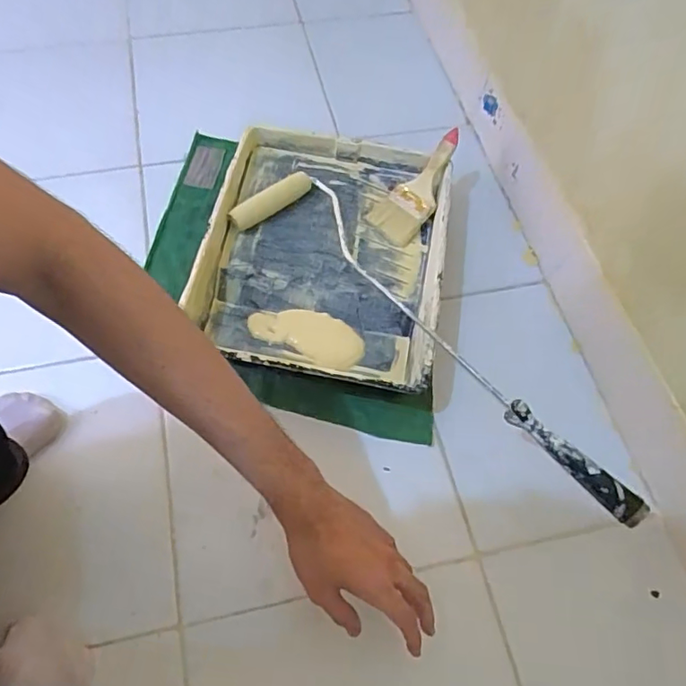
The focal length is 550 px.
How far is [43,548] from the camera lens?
1.778 feet

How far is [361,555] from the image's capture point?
458 mm

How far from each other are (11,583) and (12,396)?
0.194m

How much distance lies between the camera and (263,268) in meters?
0.690

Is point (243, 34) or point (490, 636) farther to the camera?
point (243, 34)

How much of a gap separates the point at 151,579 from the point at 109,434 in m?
0.161

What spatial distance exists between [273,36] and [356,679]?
3.132 feet

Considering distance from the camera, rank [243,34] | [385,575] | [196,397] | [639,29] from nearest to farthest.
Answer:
1. [196,397]
2. [385,575]
3. [639,29]
4. [243,34]

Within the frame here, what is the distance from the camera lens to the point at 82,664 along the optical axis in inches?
19.57

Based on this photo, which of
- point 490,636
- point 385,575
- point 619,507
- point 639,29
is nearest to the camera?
point 385,575

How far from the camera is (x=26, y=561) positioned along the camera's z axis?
0.533 metres

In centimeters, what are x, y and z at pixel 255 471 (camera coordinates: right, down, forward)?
(-6.7, 9.6, 41.9)

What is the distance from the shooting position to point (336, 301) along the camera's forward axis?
0.682 meters

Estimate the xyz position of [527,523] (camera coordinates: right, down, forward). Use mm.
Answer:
(193, 188, 603)

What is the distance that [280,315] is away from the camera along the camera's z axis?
681mm

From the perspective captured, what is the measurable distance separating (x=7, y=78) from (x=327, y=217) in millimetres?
818

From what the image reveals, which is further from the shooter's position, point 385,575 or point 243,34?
point 243,34

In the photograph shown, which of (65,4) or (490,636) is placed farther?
(65,4)

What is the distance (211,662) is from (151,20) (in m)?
1.024

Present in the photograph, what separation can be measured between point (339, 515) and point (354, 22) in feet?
2.737

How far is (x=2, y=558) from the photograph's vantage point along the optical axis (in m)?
0.531

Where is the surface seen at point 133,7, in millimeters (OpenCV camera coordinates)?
(-395, -633, 996)

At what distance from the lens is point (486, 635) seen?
0.569 metres
